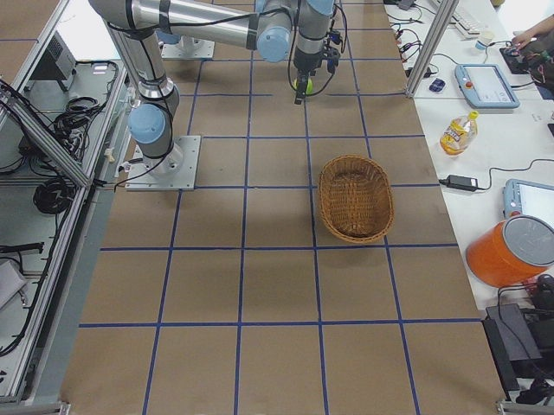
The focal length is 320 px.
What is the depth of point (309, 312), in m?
0.959
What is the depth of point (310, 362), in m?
0.893
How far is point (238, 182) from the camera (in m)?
1.187
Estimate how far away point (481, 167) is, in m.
1.310
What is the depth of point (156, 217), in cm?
112.0
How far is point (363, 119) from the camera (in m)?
1.344
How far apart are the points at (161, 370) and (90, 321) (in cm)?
26.8
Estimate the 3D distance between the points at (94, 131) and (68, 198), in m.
0.538
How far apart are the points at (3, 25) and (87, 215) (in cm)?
108.7
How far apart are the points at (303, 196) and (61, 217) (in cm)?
152.5
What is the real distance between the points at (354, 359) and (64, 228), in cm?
172.5
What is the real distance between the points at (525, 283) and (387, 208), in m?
0.510
